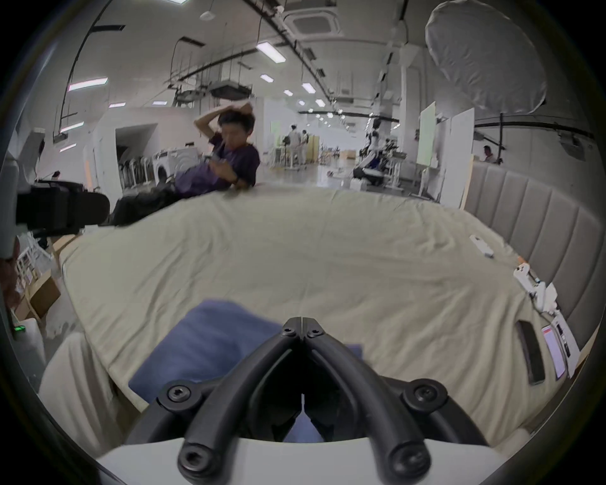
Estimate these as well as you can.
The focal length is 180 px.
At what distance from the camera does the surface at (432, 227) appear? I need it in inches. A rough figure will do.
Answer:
18 inches
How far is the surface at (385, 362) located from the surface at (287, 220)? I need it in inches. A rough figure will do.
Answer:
15 inches
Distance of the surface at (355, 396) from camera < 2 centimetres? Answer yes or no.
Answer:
No
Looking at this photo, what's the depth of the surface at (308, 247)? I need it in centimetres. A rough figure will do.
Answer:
35 centimetres
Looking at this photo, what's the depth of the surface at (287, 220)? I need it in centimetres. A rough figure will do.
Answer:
45 centimetres
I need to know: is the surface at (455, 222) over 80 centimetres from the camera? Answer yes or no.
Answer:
No
